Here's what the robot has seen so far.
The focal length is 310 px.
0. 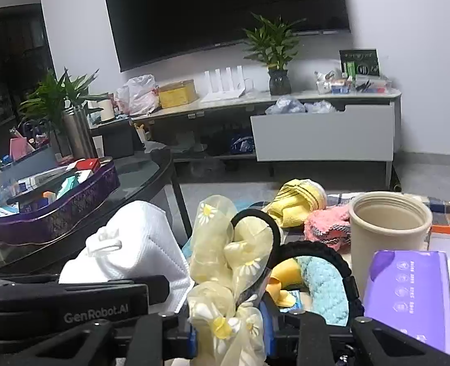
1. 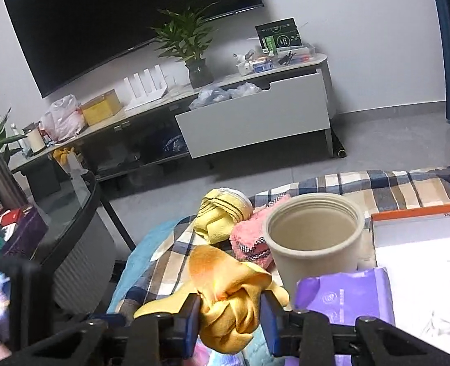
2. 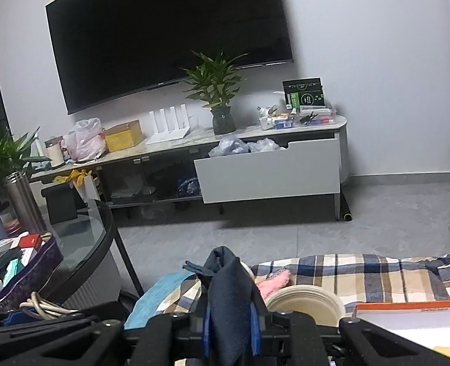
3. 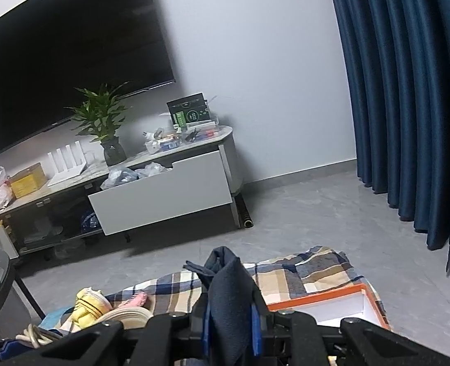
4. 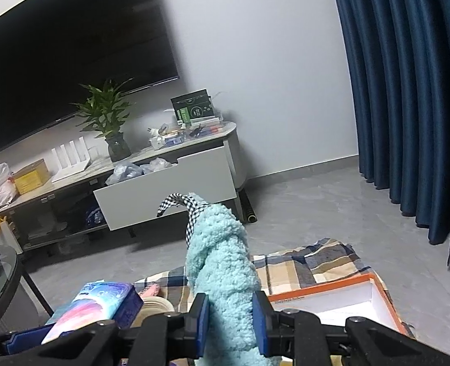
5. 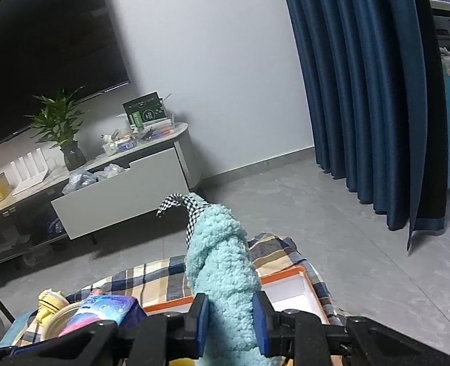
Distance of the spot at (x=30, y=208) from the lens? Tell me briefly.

Roughly 4.4 feet.

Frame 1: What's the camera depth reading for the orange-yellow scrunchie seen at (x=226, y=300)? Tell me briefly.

Around 0.4 feet.

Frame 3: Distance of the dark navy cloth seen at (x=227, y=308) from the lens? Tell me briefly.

Maybe 0.3 feet.

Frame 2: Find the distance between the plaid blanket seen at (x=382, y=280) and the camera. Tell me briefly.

Looks like 1.3 feet.

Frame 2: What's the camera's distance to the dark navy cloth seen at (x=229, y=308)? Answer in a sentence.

I'd estimate 0.3 feet.

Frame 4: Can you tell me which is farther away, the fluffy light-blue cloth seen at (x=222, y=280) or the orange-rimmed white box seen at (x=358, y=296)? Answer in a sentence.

The orange-rimmed white box is the more distant one.

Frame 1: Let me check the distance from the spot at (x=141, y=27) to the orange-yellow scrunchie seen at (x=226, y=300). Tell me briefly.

About 5.1 feet.

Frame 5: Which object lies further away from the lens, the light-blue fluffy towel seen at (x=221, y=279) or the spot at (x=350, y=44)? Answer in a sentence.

The spot at (x=350, y=44) is farther.

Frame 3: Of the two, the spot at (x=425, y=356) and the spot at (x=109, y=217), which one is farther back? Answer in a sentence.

The spot at (x=109, y=217) is the more distant one.

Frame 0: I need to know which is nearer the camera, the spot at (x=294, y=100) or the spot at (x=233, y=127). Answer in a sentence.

Pretty sure it's the spot at (x=294, y=100).

